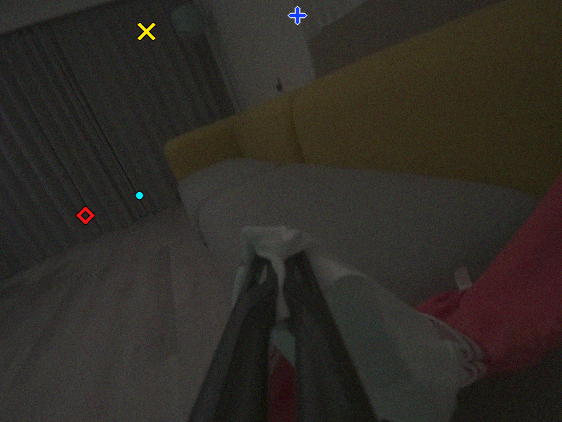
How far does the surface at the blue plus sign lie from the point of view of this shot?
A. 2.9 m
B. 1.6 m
B.

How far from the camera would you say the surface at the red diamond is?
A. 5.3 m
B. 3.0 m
B.

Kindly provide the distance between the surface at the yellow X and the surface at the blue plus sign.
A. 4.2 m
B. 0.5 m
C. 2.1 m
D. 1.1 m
C.

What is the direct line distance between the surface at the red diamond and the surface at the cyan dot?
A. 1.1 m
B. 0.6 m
B.

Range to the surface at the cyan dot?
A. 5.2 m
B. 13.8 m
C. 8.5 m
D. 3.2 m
D.

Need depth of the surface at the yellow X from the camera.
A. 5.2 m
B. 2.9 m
B.

